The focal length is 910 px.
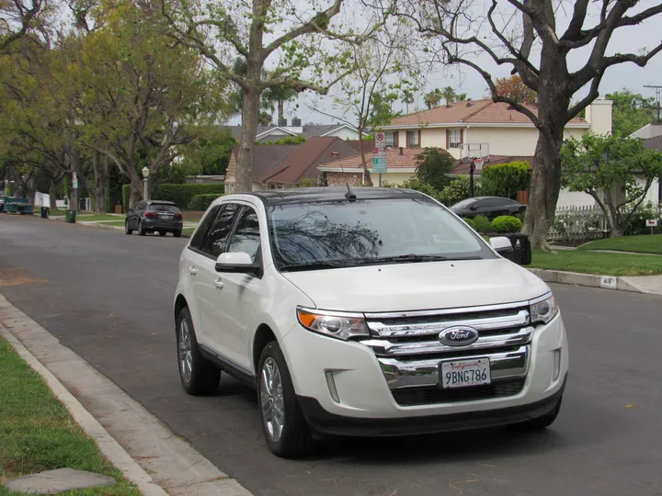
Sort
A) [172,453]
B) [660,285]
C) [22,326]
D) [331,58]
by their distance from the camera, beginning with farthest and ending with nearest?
[331,58], [660,285], [22,326], [172,453]

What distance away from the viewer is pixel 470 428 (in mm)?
5586

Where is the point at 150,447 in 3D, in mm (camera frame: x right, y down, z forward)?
(-1288, 1425, 6457)

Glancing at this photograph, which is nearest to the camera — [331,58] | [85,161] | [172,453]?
[172,453]

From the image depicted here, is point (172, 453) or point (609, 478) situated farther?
point (172, 453)

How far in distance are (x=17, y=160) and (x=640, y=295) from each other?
240 feet

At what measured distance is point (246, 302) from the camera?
650cm

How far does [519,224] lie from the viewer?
2823cm

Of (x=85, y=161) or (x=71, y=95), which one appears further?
(x=85, y=161)

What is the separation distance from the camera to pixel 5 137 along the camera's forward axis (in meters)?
68.2

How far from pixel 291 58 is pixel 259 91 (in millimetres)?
3098

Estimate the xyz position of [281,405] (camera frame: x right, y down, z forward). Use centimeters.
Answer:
(-32, 101, 582)

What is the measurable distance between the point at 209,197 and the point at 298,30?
31367mm

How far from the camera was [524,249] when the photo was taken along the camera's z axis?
976 cm

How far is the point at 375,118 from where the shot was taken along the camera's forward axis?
37.6 m

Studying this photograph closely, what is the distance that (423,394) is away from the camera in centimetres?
541

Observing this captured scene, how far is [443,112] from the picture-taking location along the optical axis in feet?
194

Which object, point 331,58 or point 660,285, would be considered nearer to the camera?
point 660,285

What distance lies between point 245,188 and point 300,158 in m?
31.2

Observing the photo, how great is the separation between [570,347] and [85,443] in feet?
18.6

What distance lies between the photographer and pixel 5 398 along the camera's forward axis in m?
7.19

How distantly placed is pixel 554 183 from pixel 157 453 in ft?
57.5

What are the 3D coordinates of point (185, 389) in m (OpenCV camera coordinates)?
(-1.33, 1.30, 8.30)
